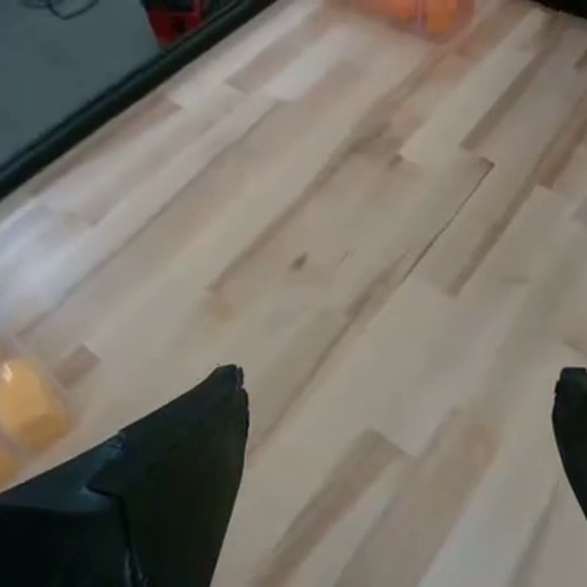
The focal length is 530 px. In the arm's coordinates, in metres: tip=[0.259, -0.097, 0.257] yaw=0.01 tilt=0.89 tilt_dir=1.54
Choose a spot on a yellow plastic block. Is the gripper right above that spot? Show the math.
Yellow plastic block: pixel (30, 410)
Going straight down, the gripper lands at: (352, 542)
Gap right in the image ≈ -0.220 m
Gap up in the image ≈ 0.078 m
Image right, in the arm's axes = (cos(yaw), sin(yaw)) = (cos(0.01), sin(0.01)) = (1.000, 0.010)
Image up, in the arm's axes = (-sin(yaw), cos(yaw)) = (-0.010, 1.000)
Move = gap right · image right + gap up · image up = -0.220 · (1.000, 0.010) + 0.078 · (-0.010, 1.000) = (-0.221, 0.076) m
Target = tip + move = (0.259, -0.097) + (-0.221, 0.076) = (0.038, -0.021) m
Length of the move = √((-0.221)² + 0.076²) = 0.234 m
Lined up (within 0.02 m)? 0.234 ≥ 0.02, so no
